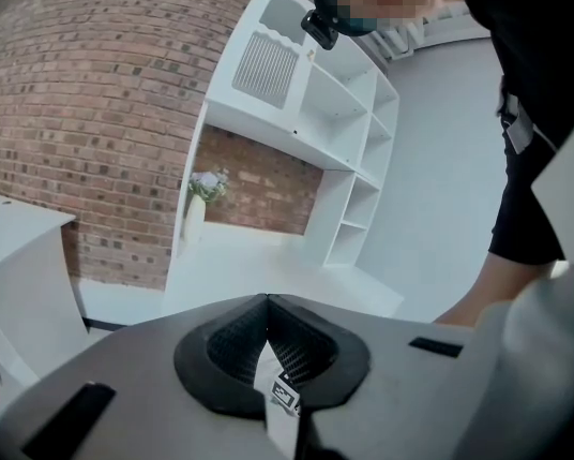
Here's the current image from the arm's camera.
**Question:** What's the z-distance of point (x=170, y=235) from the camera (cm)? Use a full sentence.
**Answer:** From the lens, point (x=170, y=235) is about 67.2 centimetres away.

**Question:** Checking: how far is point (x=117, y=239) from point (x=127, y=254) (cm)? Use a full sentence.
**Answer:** Between point (x=117, y=239) and point (x=127, y=254), the distance is 9.4 centimetres.

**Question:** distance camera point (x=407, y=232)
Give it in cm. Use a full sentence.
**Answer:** Seen from the camera, point (x=407, y=232) lies at a depth of 86.9 centimetres.

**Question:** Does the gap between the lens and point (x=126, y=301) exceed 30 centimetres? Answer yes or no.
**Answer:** Yes.

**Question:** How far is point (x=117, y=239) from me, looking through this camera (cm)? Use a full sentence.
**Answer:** The camera sees point (x=117, y=239) at a depth of 53.1 centimetres.

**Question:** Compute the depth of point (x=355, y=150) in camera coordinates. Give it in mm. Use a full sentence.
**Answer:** From the viewpoint of this photo, point (x=355, y=150) is 724 millimetres away.

